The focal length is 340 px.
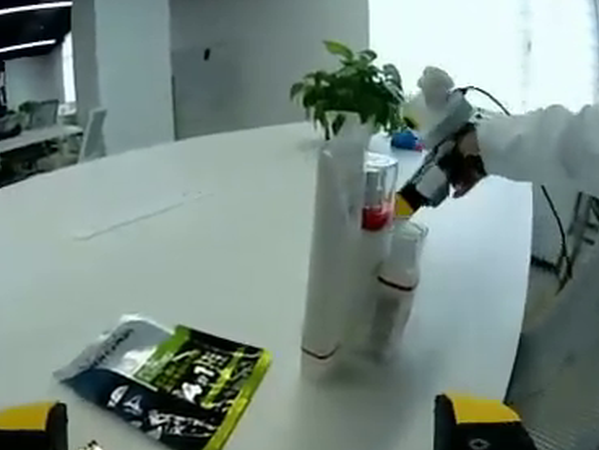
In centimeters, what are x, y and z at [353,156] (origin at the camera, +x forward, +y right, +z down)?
(20.6, 3.3, -4.1)

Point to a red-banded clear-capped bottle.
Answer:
(375,192)

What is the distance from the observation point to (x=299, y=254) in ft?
1.496

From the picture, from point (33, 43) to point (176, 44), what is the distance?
8.565 ft

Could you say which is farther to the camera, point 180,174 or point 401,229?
point 180,174

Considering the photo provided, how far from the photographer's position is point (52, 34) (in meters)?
3.632

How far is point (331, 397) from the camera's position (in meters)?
0.245

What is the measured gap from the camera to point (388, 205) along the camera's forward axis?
0.255 metres

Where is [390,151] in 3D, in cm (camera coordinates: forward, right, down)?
(114.0, 31.5, -25.0)

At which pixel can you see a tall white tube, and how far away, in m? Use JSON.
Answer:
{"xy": [327, 252], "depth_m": 0.206}

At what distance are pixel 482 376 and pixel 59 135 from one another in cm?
269.9

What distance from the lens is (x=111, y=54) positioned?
225.0 cm

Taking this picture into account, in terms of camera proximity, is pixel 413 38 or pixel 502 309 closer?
pixel 502 309

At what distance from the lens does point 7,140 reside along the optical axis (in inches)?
75.92

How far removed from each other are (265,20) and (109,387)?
3118 millimetres

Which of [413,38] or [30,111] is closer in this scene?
[413,38]

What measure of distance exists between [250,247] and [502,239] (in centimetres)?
43.7

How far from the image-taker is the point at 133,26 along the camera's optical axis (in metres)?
2.309

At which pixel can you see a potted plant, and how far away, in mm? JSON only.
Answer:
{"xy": [346, 93], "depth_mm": 970}

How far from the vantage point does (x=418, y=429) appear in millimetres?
216

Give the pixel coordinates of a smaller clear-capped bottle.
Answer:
(393, 291)
